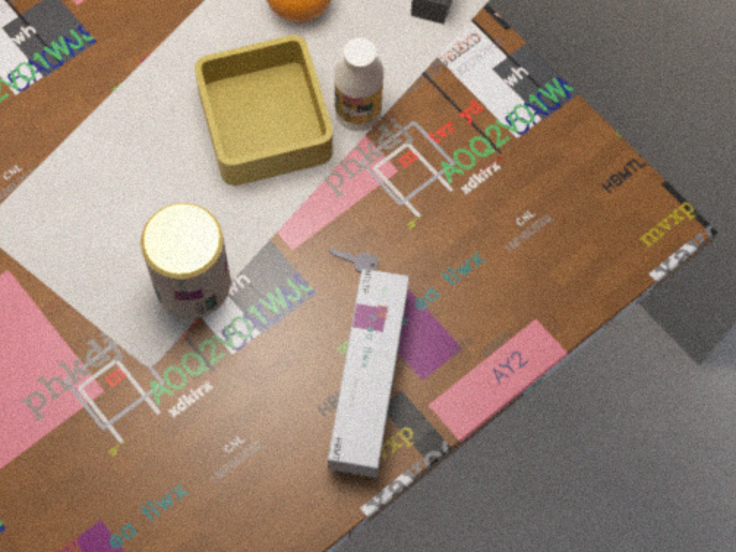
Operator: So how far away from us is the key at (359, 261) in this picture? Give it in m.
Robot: 1.35 m
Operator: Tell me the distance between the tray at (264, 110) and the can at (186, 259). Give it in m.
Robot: 0.24 m
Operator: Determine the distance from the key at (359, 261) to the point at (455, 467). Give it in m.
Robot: 0.95 m
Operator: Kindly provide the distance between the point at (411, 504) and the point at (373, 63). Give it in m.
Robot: 1.05 m
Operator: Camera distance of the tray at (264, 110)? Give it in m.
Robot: 1.41 m
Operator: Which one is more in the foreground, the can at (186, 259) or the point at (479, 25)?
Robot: the can at (186, 259)
